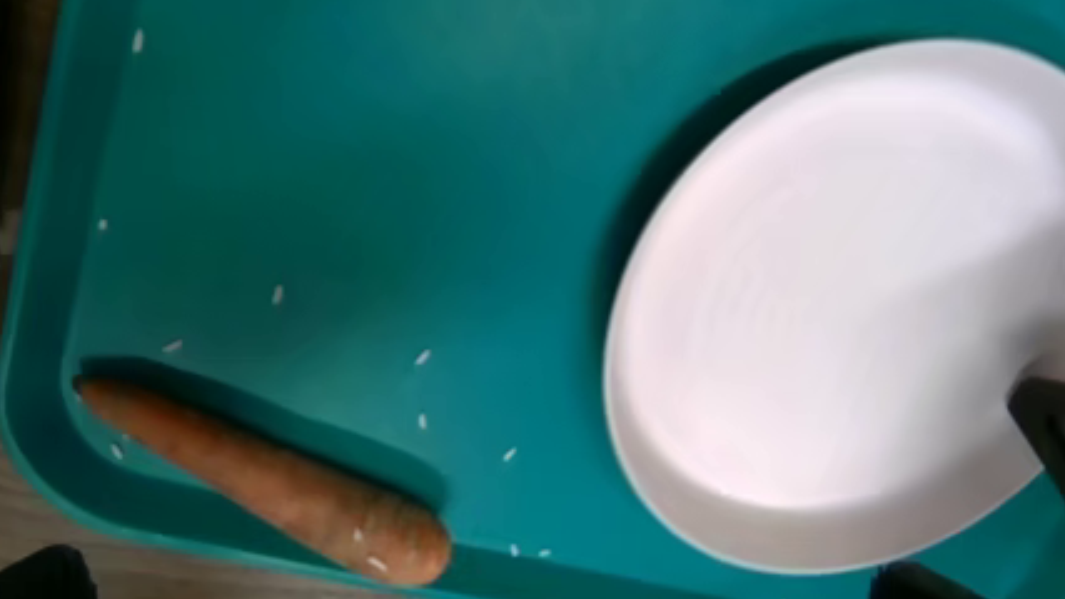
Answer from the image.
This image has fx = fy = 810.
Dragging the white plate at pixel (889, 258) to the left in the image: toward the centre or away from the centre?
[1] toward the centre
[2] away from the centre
[1] toward the centre
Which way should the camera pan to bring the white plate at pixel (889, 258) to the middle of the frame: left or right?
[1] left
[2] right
[2] right
